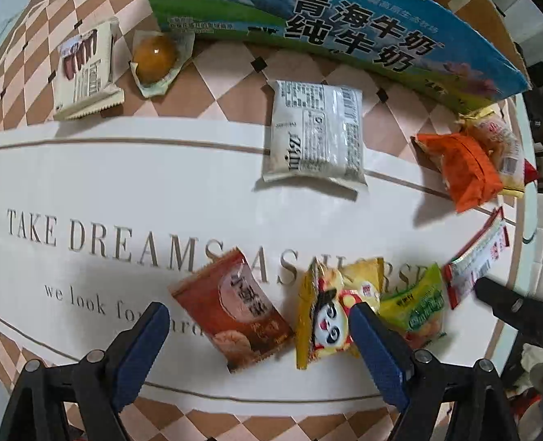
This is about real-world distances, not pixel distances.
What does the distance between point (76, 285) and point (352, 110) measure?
0.273 metres

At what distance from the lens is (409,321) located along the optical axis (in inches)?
7.43

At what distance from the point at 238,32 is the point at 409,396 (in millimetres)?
241

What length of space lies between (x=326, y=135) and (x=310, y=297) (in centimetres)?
11.5

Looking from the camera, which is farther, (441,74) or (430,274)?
(430,274)

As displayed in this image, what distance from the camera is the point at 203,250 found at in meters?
0.177

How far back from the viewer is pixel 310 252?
0.608 ft

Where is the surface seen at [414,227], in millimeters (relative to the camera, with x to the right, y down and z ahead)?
(128, 5, 197)

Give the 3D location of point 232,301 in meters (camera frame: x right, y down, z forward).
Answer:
(-0.028, 0.060, 0.175)

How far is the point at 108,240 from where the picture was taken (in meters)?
0.168

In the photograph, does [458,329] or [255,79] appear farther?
[458,329]

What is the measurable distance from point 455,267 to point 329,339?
16.2 centimetres

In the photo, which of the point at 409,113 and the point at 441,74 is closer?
the point at 441,74

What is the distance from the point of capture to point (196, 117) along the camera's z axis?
0.175 metres

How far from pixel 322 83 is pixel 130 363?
22.4 cm

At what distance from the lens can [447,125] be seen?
203 millimetres

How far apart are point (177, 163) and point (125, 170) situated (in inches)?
1.75

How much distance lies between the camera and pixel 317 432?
0.193 metres

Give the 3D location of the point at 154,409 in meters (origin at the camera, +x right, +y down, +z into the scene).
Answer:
(-0.113, 0.185, 0.173)

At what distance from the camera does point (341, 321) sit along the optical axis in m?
0.160

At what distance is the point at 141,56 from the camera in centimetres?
14.6
